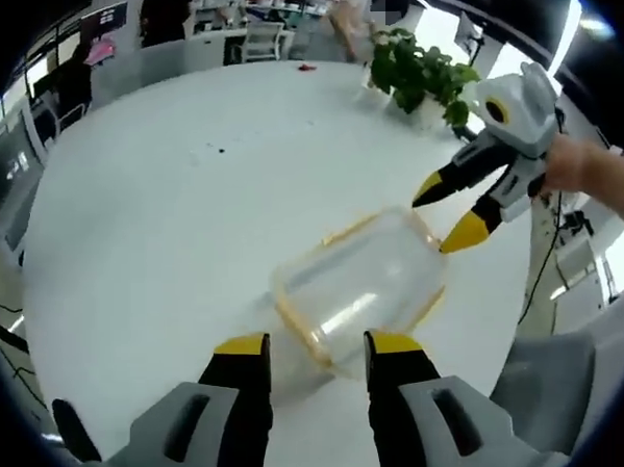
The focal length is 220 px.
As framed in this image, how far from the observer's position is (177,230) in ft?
0.805

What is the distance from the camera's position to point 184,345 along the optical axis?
0.577 feet

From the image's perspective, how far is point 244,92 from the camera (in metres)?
0.497

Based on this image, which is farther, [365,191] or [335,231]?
[365,191]

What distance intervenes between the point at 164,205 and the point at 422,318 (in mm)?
379

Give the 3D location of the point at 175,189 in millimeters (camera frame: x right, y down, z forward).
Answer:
(-202, -64, 278)

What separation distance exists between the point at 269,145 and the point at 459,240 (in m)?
0.336

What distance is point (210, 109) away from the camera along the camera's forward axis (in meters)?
0.420

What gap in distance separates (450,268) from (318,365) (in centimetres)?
24.5

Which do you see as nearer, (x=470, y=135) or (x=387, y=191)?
(x=387, y=191)

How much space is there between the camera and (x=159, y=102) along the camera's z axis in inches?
16.93

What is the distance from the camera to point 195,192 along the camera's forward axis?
0.924 ft

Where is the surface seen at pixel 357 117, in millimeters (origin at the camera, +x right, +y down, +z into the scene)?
(118, -305, 512)

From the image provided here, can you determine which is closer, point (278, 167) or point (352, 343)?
point (352, 343)

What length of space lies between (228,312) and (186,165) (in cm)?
24.7

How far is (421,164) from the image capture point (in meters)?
0.443

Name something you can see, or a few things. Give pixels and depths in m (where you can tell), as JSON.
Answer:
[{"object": "clear plastic container", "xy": [360, 287]}, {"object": "potted plant", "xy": [418, 74], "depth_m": 0.423}, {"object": "white table", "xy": [157, 209], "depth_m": 0.255}]

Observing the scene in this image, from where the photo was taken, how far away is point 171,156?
31.5 cm
